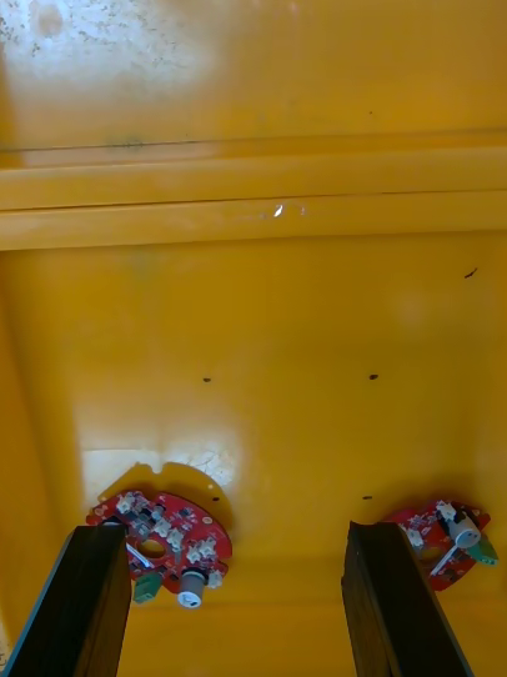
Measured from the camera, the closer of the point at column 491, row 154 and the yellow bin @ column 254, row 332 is the point at column 491, row 154.
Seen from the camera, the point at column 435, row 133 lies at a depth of 0.231 m.
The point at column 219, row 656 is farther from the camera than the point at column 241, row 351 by 0.052 m.
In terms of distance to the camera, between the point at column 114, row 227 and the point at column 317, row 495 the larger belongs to the point at column 317, row 495.
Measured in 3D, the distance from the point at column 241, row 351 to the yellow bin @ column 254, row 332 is 0.013 m.
